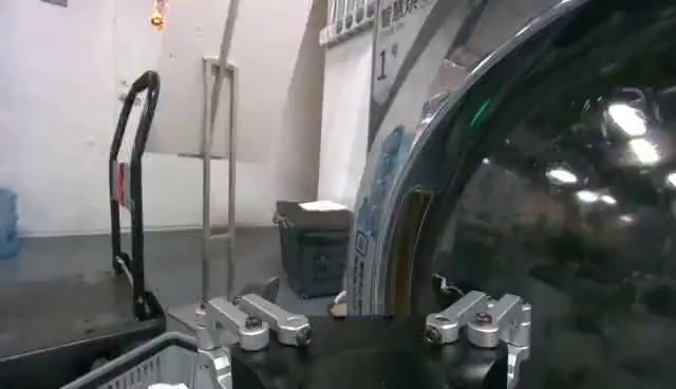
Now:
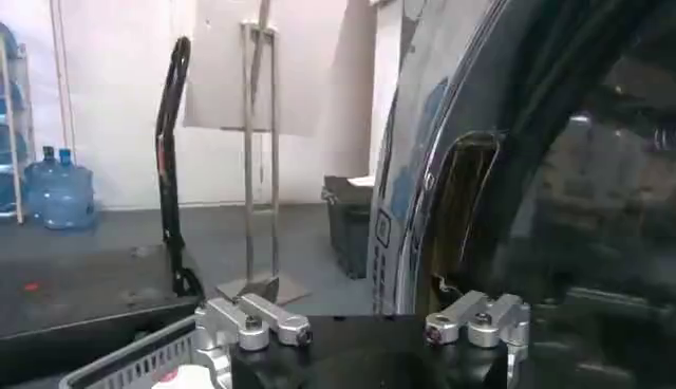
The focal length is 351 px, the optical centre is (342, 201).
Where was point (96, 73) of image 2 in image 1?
[26, 90]
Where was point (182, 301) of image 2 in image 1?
[144, 325]
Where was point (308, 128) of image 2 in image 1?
[264, 156]
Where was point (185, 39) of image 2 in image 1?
[154, 74]
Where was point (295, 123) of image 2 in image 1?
[249, 150]
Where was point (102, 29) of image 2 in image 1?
[36, 45]
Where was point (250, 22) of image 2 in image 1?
[211, 58]
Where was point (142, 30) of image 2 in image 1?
[82, 49]
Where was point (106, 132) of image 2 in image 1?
[35, 153]
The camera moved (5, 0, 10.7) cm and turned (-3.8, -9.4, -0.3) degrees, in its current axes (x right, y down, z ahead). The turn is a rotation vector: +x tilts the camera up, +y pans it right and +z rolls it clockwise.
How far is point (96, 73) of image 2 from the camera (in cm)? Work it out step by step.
Same point in image 1: (26, 90)
Lens distortion: small
Corrected for the turn = (26, 90) rotated by (3.8, 9.4, 0.3) degrees = (113, 77)
Parallax in x = 113 − 96 = 17 px
Pixels from centre = 113 − 342 = -229 px
Depth = (focal length × move right − pixels from centre × move ahead) ÷ parallax = (351 × 5 − (-229) × 10.7) ÷ 17 = (1755 − (-2450.3)) ÷ 17 = 4205.3 ÷ 17 = 247.4 cm
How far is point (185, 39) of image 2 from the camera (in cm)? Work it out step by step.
Same point in image 1: (154, 74)
Lens distortion: small
Corrected for the turn = (154, 74) rotated by (3.8, 9.4, 0.3) degrees = (220, 56)
Parallax in x = 220 − 185 = 35 px
Pixels from centre = 220 − 342 = -122 px
Depth = (focal length × move right − pixels from centre × move ahead) ÷ parallax = (351 × 5 − (-122) × 10.7) ÷ 35 = (1755 − (-1305.4)) ÷ 35 = 3060.4 ÷ 35 = 87.4 cm
